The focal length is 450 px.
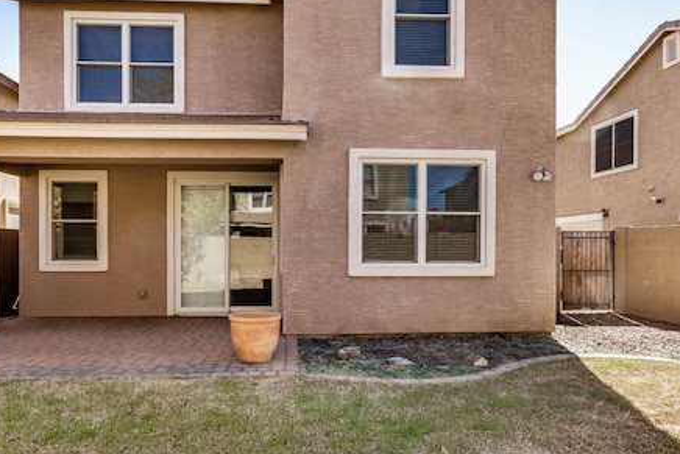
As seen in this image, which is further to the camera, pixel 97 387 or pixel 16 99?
pixel 16 99

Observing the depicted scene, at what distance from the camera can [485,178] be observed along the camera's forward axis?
8.11 m

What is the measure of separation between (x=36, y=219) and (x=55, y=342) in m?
3.37

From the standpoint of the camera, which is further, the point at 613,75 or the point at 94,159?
the point at 613,75

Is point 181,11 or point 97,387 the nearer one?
point 97,387

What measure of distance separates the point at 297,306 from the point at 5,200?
11.5m

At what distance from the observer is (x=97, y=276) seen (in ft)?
30.5

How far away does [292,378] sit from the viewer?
559 centimetres

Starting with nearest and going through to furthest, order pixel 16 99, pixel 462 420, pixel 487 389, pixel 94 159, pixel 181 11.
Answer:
1. pixel 462 420
2. pixel 487 389
3. pixel 94 159
4. pixel 181 11
5. pixel 16 99

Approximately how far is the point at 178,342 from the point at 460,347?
4.58 metres

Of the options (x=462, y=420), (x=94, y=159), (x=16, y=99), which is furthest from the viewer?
(x=16, y=99)

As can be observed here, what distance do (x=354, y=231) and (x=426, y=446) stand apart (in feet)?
13.8

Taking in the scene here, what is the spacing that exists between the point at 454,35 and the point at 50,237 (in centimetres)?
889

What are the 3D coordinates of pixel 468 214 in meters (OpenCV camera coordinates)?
(2.23, -0.21, 8.17)

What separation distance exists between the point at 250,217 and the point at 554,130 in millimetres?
6039

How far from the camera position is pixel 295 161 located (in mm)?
7600

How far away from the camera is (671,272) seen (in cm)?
995

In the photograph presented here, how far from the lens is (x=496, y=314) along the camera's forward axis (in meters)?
8.12

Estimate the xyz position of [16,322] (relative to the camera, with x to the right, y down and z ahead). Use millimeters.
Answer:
(-6445, 1895, 8505)

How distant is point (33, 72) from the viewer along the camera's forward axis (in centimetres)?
865

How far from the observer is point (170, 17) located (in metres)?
9.01

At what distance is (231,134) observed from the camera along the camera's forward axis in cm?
712

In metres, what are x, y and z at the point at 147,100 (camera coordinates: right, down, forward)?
(-3.90, -2.54, 8.97)
